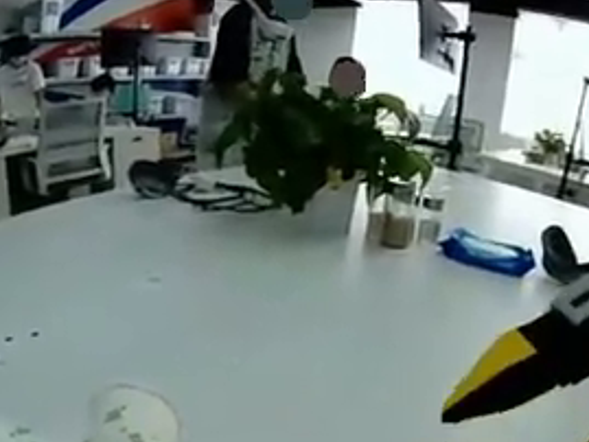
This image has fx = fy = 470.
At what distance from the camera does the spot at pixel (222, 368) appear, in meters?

0.440 meters

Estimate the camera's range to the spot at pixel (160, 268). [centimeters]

68.9 centimeters

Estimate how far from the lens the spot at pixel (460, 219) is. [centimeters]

111.4 centimeters

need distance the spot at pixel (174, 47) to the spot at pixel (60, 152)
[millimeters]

3549 millimeters

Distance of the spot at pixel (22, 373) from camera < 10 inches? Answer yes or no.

No

